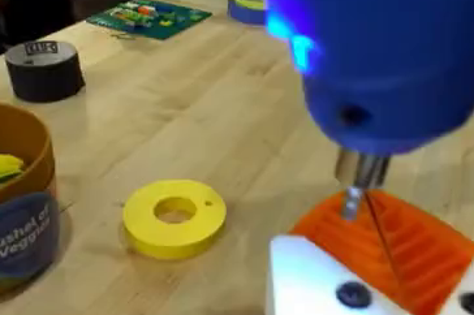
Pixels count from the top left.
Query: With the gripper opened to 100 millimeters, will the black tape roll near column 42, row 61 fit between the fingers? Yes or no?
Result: Yes.
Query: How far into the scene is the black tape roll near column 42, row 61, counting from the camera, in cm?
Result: 58.3 centimeters.
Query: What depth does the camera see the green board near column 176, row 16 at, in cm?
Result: Its depth is about 85.3 centimeters.
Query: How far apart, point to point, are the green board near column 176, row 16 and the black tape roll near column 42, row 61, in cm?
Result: approx 33.1 centimeters
